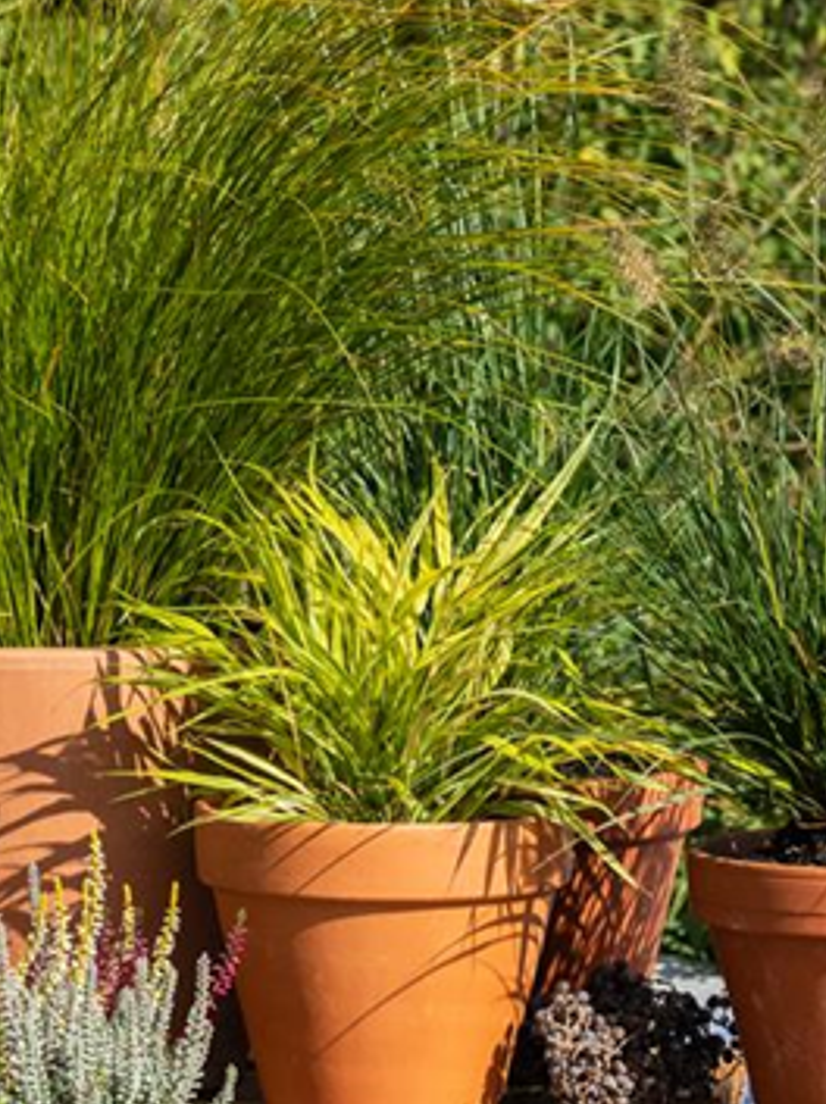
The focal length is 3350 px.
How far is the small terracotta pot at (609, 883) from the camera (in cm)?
353.1
